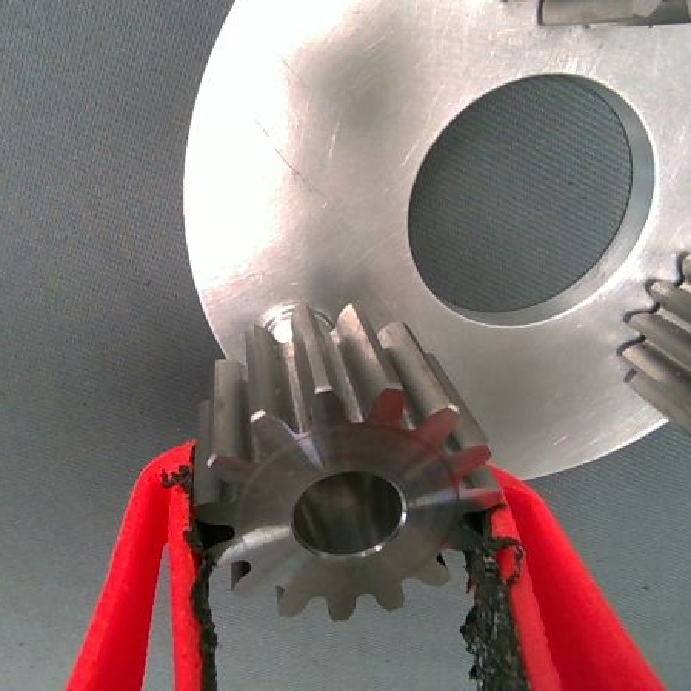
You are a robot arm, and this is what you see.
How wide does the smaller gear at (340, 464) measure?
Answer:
3.9 cm
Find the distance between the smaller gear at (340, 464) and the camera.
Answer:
7.7 cm
